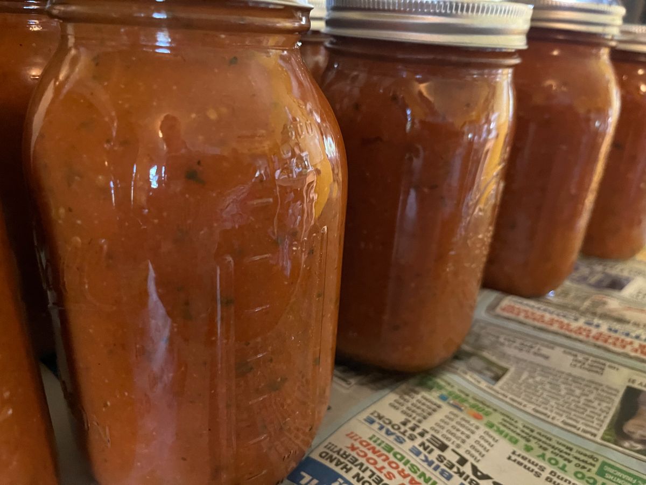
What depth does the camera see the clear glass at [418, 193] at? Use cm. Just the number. 37.3
